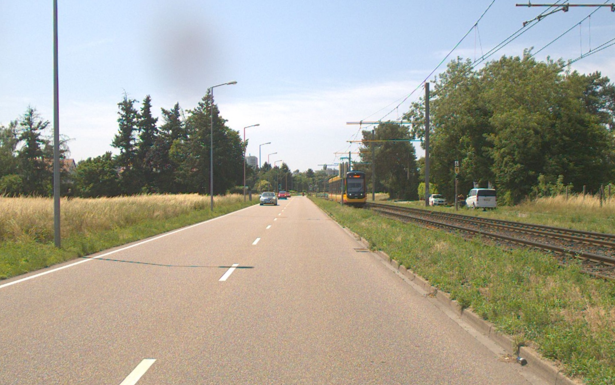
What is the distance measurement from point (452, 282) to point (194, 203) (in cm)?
3824

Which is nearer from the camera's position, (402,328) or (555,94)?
(402,328)

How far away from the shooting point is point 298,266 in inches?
582

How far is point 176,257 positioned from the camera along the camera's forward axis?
16.5 metres

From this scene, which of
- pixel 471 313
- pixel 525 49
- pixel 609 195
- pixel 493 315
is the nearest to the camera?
pixel 493 315

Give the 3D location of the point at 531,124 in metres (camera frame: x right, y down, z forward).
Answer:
(17.92, -5.17, 55.22)

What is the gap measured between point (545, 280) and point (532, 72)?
50.6 metres

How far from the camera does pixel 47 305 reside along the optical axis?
9453 millimetres

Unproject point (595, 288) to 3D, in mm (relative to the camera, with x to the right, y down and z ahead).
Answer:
(3553, 1122, 8485)

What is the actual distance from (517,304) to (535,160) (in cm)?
5270

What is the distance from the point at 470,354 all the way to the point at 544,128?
56309mm

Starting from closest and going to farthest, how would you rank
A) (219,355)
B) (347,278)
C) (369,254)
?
1. (219,355)
2. (347,278)
3. (369,254)

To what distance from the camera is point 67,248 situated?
17495 millimetres

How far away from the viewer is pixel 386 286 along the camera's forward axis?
454 inches

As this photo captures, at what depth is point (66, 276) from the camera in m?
12.7

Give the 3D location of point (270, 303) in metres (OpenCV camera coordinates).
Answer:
(-0.51, 1.49, 9.74)

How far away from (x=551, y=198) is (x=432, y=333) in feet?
156

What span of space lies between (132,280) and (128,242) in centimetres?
945

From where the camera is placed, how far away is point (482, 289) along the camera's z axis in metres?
8.76

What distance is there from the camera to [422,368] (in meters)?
6.15

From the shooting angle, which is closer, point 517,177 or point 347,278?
point 347,278

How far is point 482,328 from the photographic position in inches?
318

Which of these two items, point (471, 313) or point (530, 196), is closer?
point (471, 313)
